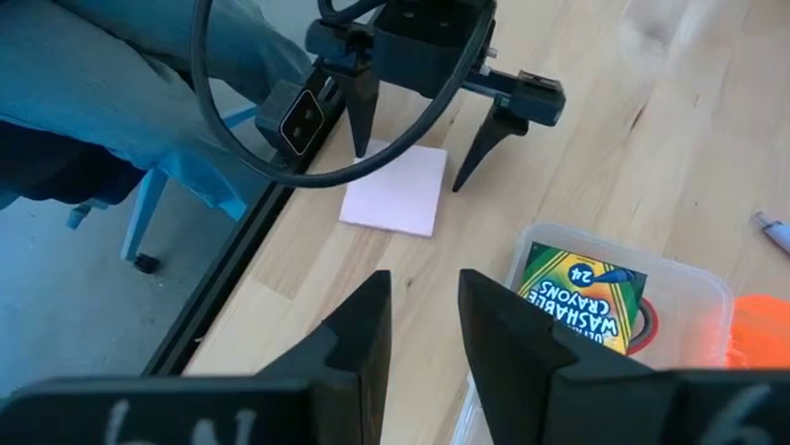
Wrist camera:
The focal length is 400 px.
The blue-grey pen at (774, 229) right of the gripper? Yes or no?
yes
In image terms, is the green-and-yellow crayon box at (585, 289) left of the end effector? Yes or no?
no
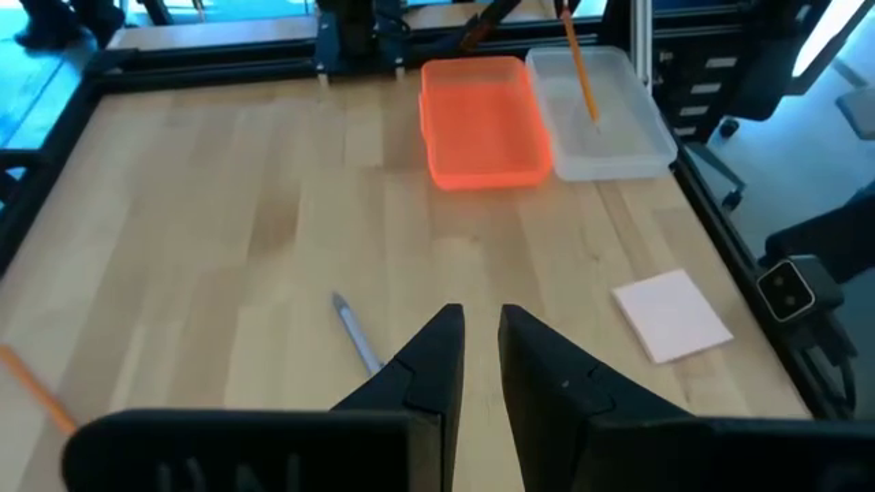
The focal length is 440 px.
The pencil at (56, 407) right of the gripper? Yes or no?
no
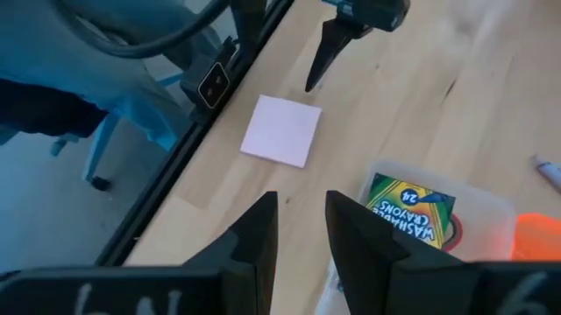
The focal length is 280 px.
The green-and-yellow crayon box at (415, 206) right of the gripper? Yes or no?
yes
